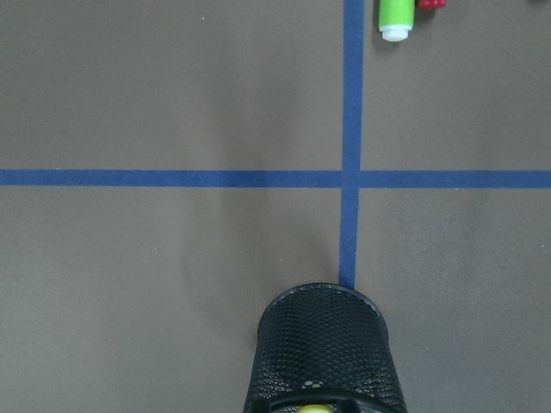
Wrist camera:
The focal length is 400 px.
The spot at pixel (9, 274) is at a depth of 26.2 cm.
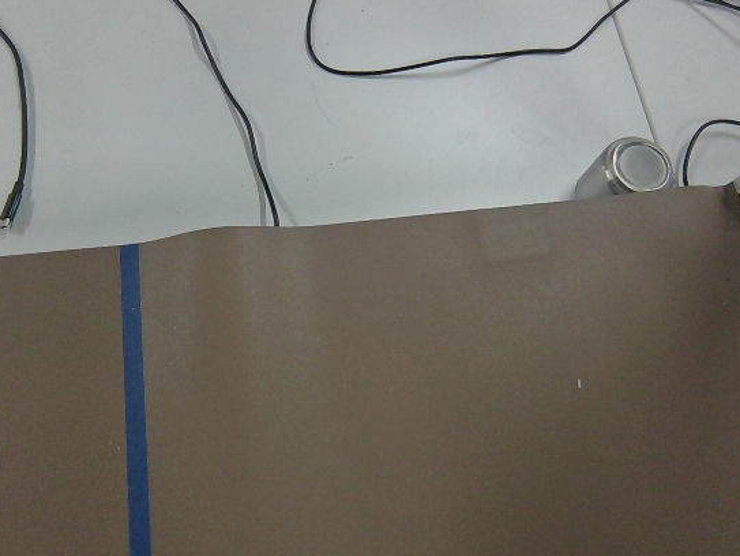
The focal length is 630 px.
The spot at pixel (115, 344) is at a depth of 33.3 cm.
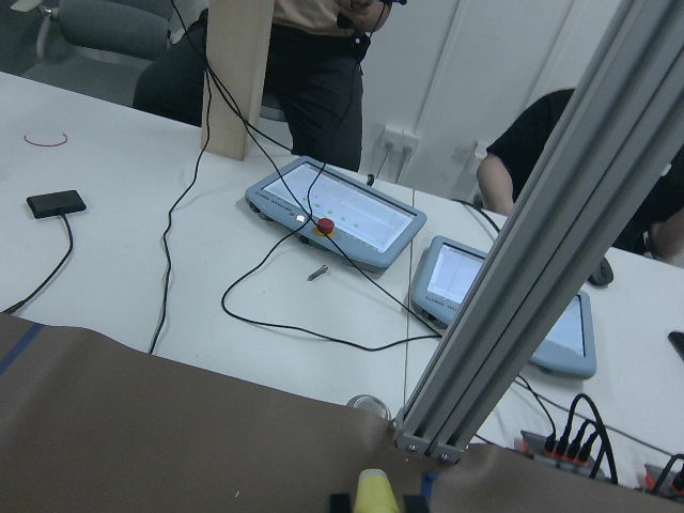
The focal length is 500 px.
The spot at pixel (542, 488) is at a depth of 48.5 cm.
